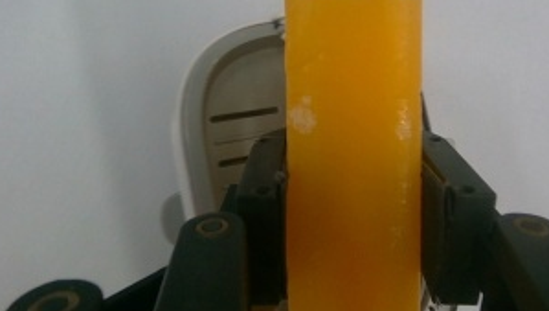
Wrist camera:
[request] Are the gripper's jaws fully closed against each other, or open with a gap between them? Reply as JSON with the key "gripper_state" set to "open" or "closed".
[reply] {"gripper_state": "open"}
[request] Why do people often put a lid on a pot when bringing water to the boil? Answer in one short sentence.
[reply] A lid keeps the heat in, so the water boils sooner.
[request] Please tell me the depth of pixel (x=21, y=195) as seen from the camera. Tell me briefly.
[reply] Roughly 194 mm.
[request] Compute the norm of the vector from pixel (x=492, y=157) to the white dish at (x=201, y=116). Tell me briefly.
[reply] Looks like 138 mm.
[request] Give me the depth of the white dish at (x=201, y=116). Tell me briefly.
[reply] Roughly 138 mm from the viewpoint.
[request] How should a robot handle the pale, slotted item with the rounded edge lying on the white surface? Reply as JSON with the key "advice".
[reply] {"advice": "Grip it gently by its raised rim and lift it straight up, keeping it level."}
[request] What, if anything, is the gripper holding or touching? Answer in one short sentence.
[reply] The gripper has a smooth yellow-orange object between its jaws.
